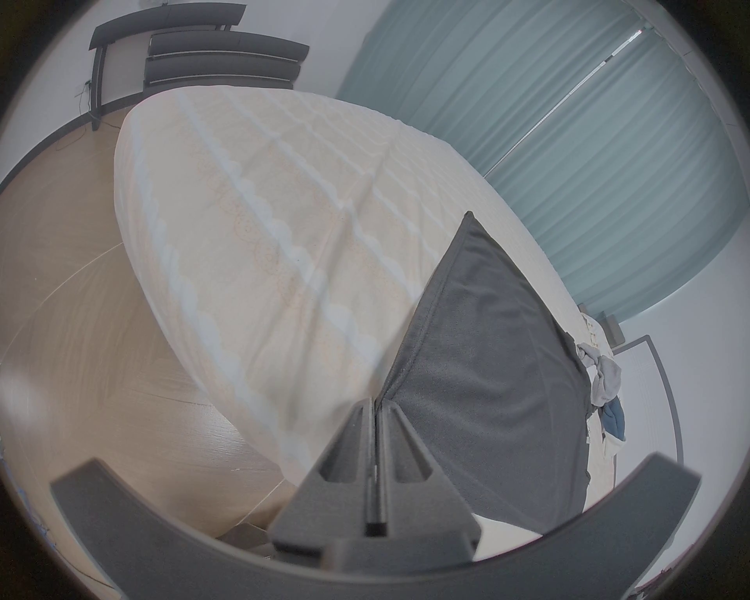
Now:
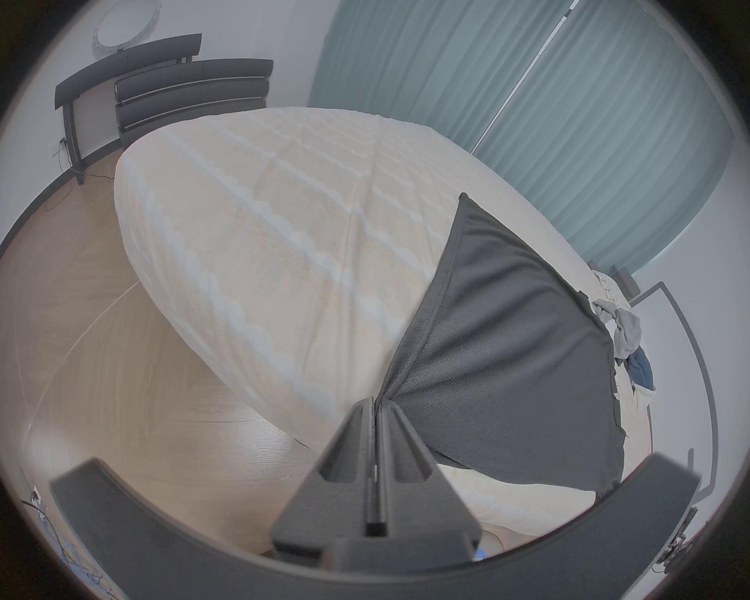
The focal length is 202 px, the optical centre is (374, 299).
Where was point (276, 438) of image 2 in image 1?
[230, 429]
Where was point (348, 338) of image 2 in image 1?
[303, 349]
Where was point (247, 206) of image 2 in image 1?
[231, 182]
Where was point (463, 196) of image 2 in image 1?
[468, 214]
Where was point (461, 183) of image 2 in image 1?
[467, 203]
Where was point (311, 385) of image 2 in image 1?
[253, 394]
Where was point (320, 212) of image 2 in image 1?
[307, 203]
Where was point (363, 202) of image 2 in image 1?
[359, 201]
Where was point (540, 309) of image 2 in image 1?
[525, 346]
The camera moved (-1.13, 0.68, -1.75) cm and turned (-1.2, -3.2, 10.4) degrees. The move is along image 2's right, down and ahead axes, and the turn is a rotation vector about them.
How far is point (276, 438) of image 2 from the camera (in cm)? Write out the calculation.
Match in image 1: (230, 429)
Lens distortion: too large to triangulate
Depth ≈ 38.3 cm
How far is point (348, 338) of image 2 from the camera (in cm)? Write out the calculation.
Match in image 1: (303, 349)
Lens distortion: small
With the camera's turn undone = (303, 349) rotated by (1.2, 3.2, -10.4) degrees = (325, 354)
Disparity in x = 325 - 348 = -23 px
Pixels from centre = 325 - 374 = -49 px
Depth = (focal length · move right - pixels from centre · move ahead) / disparity = (202 · (-1.13) - (-49) · (-1.75)) / (-23) = (-228.26 - 85.75) / (-23) = -314.01 / (-23) = 13.7 cm
